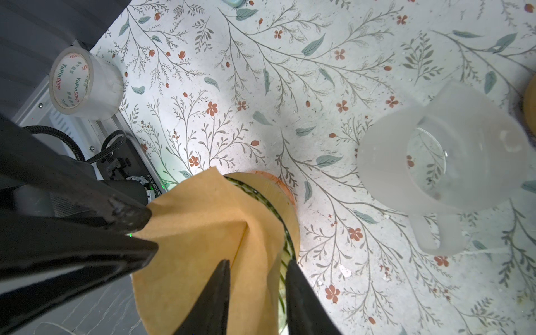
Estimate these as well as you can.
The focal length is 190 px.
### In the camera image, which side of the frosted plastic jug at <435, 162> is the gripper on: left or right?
Left

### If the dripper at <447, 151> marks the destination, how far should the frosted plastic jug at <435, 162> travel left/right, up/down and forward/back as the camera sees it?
Right: 1.1 cm / up: 1.2 cm / back: 0.2 cm

